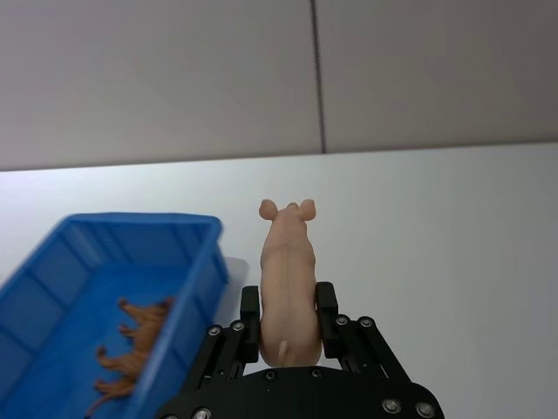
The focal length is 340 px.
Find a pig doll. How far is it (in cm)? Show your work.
Location: (288, 280)
Edges: (259, 283), (315, 283)
Size in the image = 315 - 259 = 56 px
True size: about 2.7 cm
Distance from the camera = focal length * true size / size in the image = 340 * 2.7 / 56 = 16.4 cm
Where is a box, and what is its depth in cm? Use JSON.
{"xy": [53, 271], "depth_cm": 33.4}
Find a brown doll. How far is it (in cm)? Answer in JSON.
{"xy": [136, 345], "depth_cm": 29.3}
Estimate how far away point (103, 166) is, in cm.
58.3
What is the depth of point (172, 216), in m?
0.339
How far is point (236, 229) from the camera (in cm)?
41.5
